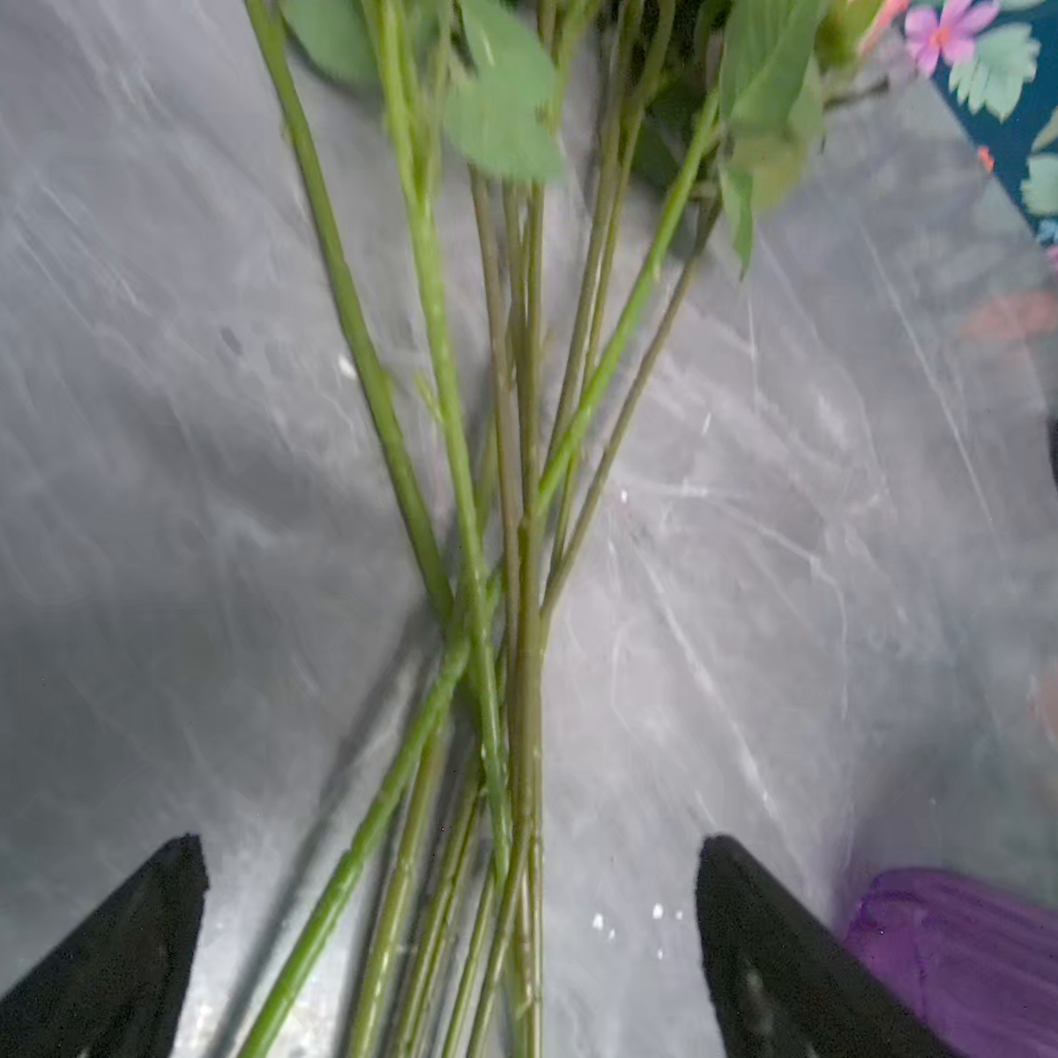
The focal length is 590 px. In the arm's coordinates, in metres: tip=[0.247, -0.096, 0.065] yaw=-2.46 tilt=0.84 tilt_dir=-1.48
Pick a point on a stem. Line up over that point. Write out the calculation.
Stem: pixel (270, 34)
Spot straight below the gripper: (320, 803)
Gap right in the picture ≈ -0.025 m
Gap up in the picture ≈ 0.185 m
Picture right, in the arm's axes = (cos(yaw), sin(yaw)) = (cos(-2.46), sin(-2.46)) = (-0.777, -0.630)
Picture up, in the arm's axes = (-sin(yaw), cos(yaw)) = (0.630, -0.777)
Move = gap right × picture right + gap up × picture up = -0.025 × (-0.777, -0.630) + 0.185 × (0.630, -0.777) = (0.136, -0.128) m
Goal = tip + move = (0.247, -0.096) + (0.136, -0.128) = (0.383, -0.224) m
Distance to move = √(0.136² + (-0.128)²) = 0.187 m
Lined up before the move (within 0.02 m)? 0.187 ≥ 0.02, so no
